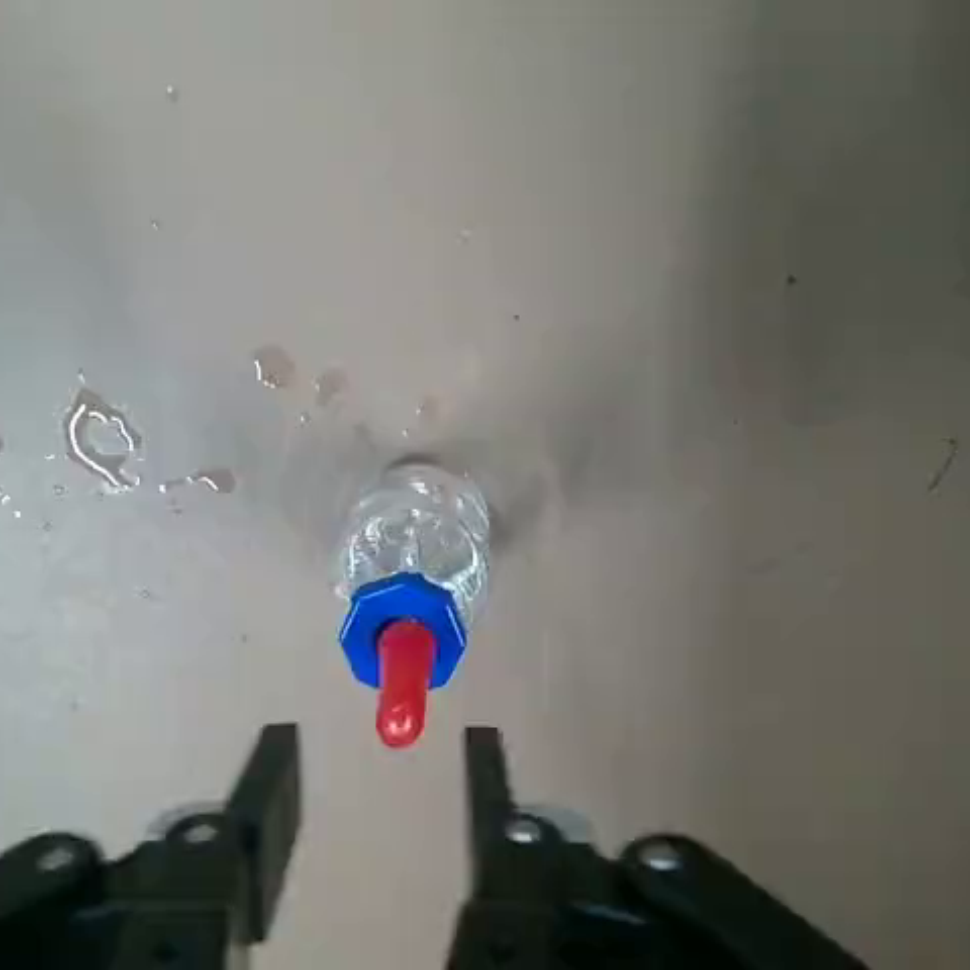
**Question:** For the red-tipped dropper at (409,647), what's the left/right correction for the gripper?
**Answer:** 0.4 cm to the right or so.

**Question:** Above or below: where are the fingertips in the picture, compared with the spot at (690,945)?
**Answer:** In the picture, the fingertips are above the spot at (690,945).

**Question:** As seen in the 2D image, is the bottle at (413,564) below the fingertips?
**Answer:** No.

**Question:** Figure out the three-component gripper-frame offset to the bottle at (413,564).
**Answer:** To get to the bottle at (413,564): 0.4 cm to the right, 2.3 cm up and 8.1 cm forward.

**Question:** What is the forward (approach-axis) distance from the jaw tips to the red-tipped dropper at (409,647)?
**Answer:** 5.3 cm or so.

